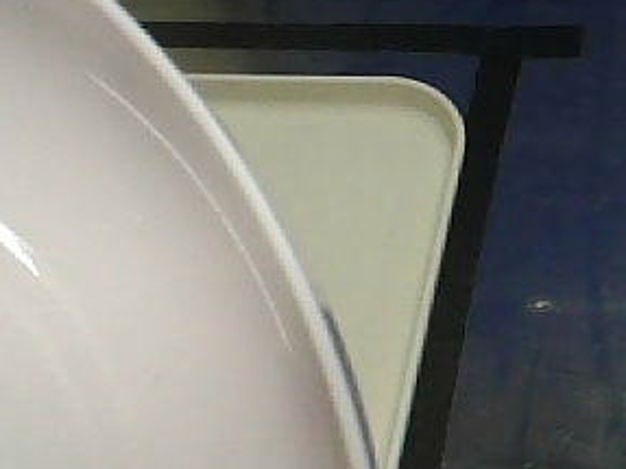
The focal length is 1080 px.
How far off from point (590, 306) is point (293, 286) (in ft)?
0.786

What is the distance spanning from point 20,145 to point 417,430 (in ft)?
0.658

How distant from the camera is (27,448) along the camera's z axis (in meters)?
0.165

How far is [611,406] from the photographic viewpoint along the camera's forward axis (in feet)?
1.057

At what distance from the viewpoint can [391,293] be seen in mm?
363

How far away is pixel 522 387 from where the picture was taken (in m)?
0.333

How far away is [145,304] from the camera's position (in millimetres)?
154

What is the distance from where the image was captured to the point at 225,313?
0.147 metres

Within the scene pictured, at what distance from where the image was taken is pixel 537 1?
0.434 m

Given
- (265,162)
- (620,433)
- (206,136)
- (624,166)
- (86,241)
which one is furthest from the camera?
(265,162)

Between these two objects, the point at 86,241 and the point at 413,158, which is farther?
the point at 413,158

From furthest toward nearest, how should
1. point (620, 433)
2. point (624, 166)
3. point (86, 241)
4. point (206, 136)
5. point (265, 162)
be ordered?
1. point (265, 162)
2. point (624, 166)
3. point (620, 433)
4. point (86, 241)
5. point (206, 136)

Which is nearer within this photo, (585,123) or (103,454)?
(103,454)

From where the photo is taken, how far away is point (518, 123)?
0.398m

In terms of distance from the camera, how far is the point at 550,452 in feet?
1.043

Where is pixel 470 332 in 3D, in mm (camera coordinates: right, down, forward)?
(51, 32, 349)

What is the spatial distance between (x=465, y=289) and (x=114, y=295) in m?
0.216

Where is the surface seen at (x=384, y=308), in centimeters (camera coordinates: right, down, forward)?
(2.4, 2.5, 36.0)

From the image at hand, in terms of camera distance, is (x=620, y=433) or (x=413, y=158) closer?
(x=620, y=433)

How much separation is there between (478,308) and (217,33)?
188mm

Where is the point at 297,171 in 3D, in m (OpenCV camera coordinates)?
(-0.006, -0.024, 0.408)

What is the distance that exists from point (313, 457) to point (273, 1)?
36.0 cm
